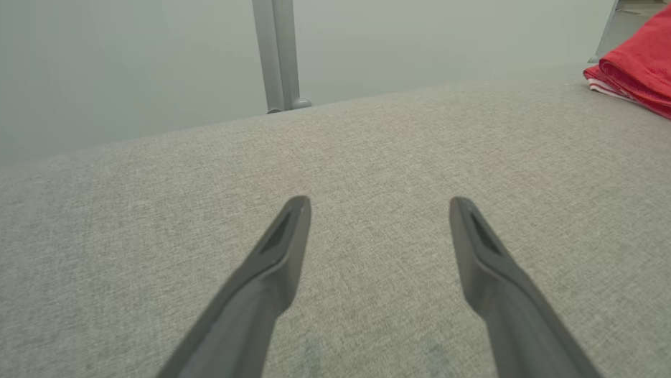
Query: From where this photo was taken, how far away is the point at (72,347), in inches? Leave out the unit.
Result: 5.6
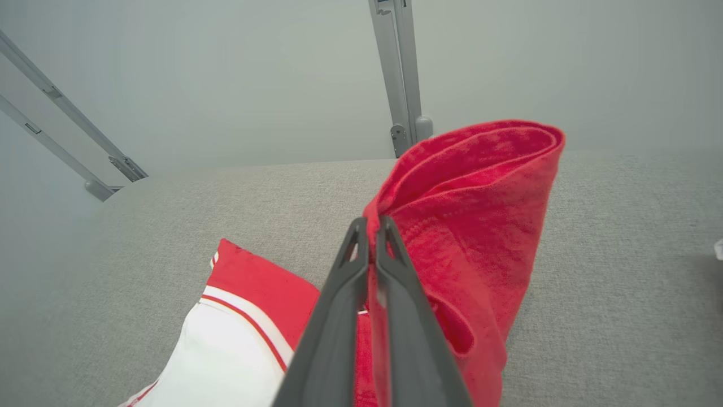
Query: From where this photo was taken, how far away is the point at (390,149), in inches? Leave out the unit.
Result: 28.9
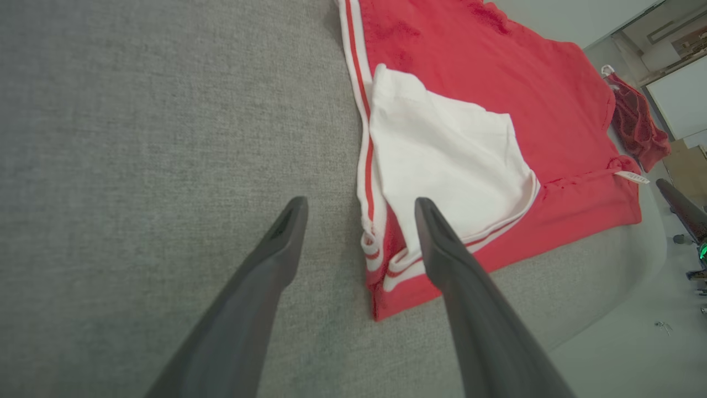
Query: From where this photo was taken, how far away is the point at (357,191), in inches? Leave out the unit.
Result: 5.7
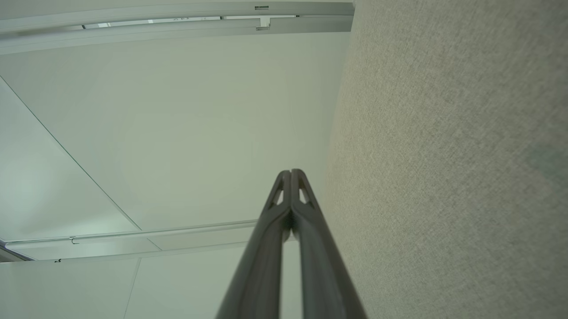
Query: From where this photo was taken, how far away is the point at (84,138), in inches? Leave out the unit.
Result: 28.3
